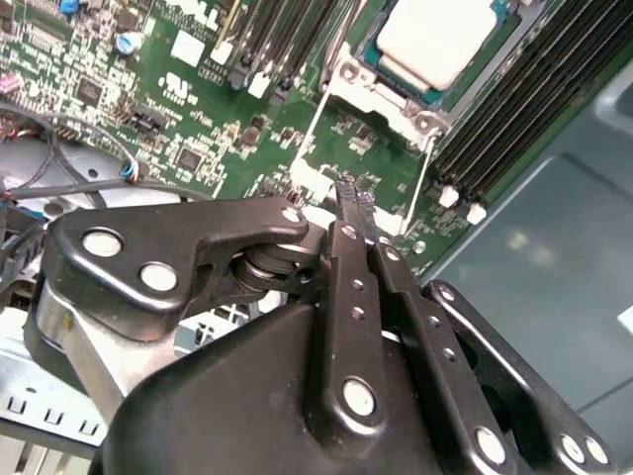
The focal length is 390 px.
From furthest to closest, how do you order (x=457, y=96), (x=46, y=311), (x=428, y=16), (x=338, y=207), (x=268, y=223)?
(x=457, y=96) → (x=428, y=16) → (x=338, y=207) → (x=268, y=223) → (x=46, y=311)

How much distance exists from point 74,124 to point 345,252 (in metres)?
0.183

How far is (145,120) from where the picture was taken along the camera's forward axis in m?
0.198

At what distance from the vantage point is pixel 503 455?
6.5 cm

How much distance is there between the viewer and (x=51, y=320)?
71 mm

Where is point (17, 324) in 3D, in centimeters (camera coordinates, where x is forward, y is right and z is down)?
(18.6, -14.3, 4.2)

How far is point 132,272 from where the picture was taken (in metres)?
0.067

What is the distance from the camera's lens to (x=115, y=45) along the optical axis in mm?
187

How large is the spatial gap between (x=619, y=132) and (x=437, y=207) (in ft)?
0.303

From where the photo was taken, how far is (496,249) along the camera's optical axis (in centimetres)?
21.5

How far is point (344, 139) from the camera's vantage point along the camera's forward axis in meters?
0.212

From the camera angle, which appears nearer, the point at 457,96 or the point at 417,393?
the point at 417,393

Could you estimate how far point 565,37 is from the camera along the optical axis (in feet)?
0.601

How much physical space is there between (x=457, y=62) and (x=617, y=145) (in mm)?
82

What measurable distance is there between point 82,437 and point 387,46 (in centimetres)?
26.3

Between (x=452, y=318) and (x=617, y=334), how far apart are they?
3.11 inches

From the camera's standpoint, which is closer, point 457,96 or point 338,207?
point 338,207

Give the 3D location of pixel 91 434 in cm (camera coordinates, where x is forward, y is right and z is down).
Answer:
(21.8, -12.6, 11.2)

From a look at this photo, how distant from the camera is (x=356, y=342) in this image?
7.3cm

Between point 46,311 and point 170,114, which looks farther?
point 170,114

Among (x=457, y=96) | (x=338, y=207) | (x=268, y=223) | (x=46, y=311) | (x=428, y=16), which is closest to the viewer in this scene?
(x=46, y=311)

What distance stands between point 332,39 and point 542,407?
169 mm

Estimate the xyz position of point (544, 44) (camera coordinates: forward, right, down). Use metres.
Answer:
(0.184, 0.109, -0.091)
